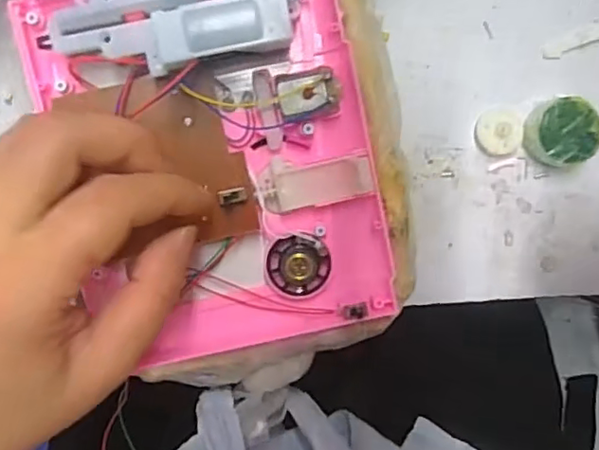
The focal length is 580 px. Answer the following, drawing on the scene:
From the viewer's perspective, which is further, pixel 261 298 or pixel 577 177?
pixel 577 177

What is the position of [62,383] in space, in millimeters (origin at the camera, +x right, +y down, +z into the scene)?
(-78, 52, 192)

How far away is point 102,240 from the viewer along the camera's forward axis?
0.18 meters

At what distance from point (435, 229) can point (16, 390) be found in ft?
0.67

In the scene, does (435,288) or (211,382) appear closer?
(211,382)

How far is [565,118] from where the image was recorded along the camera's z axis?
0.28 metres

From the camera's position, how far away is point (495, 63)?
0.940 ft

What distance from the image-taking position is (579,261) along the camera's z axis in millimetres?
299

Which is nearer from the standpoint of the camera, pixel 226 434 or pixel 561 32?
pixel 226 434

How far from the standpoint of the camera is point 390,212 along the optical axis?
0.833 ft

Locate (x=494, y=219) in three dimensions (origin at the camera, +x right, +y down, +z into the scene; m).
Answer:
(0.100, -0.003, 0.300)

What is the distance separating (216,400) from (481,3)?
0.761 ft

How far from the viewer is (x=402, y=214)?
25.4 centimetres

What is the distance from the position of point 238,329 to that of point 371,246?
0.07m

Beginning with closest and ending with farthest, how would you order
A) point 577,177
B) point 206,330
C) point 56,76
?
point 56,76 < point 206,330 < point 577,177

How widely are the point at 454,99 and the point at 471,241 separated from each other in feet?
0.24

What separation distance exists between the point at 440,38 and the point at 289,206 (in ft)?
0.39

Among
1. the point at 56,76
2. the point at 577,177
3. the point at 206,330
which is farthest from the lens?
the point at 577,177

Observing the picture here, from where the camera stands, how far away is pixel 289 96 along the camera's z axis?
0.24 metres

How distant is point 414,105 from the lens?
290 millimetres

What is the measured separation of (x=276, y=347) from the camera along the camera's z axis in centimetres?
26.7

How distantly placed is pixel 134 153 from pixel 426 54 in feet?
0.52

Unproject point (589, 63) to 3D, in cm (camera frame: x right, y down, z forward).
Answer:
(14.5, -8.1, 29.0)
